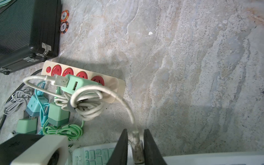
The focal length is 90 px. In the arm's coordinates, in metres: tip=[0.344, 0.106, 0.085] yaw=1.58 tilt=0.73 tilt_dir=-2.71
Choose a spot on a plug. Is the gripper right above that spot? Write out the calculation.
Plug: at (137, 148)
Going straight down, the gripper lands at: (134, 134)
Gap right in the image ~ 0.008 m
Gap up in the image ~ -0.005 m
Image right, in the arm's axes = (cos(yaw), sin(yaw)) = (cos(1.58), sin(1.58)) = (-0.009, 1.000)
Image up, in the arm's axes = (-sin(yaw), cos(yaw)) = (-1.000, -0.009)
Move = gap right * image right + gap up * image up = 0.008 * (-0.009, 1.000) + (-0.005) * (-1.000, -0.009) = (0.005, 0.008) m
Goal = tip + move = (0.344, 0.106) + (0.005, 0.008) = (0.349, 0.114) m
Length of the move = sqrt(0.005**2 + 0.008**2) = 0.009 m
Lined up (within 0.02 m)? 0.009 < 0.02, so yes
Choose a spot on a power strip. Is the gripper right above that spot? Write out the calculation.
Power strip: at (117, 85)
Going straight down, the gripper lands at: (134, 134)
Gap right in the image ~ -0.053 m
Gap up in the image ~ 0.057 m
Image right, in the arm's axes = (cos(yaw), sin(yaw)) = (cos(1.58), sin(1.58)) = (-0.009, 1.000)
Image up, in the arm's axes = (-sin(yaw), cos(yaw)) = (-1.000, -0.009)
Move = gap right * image right + gap up * image up = -0.053 * (-0.009, 1.000) + 0.057 * (-1.000, -0.009) = (-0.057, -0.054) m
Goal = tip + move = (0.344, 0.106) + (-0.057, -0.054) = (0.287, 0.052) m
Length of the move = sqrt((-0.057)**2 + (-0.054)**2) = 0.079 m
Lined up (within 0.02 m)? 0.079 >= 0.02, so no
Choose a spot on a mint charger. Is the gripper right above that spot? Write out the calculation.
Mint charger: at (77, 84)
Going straight down, the gripper lands at: (134, 134)
Gap right in the image ~ -0.095 m
Gap up in the image ~ 0.054 m
Image right, in the arm's axes = (cos(yaw), sin(yaw)) = (cos(1.58), sin(1.58)) = (-0.009, 1.000)
Image up, in the arm's axes = (-sin(yaw), cos(yaw)) = (-1.000, -0.009)
Move = gap right * image right + gap up * image up = -0.095 * (-0.009, 1.000) + 0.054 * (-1.000, -0.009) = (-0.053, -0.095) m
Goal = tip + move = (0.344, 0.106) + (-0.053, -0.095) = (0.291, 0.011) m
Length of the move = sqrt((-0.053)**2 + (-0.095)**2) = 0.109 m
Lined up (within 0.02 m)? 0.109 >= 0.02, so no
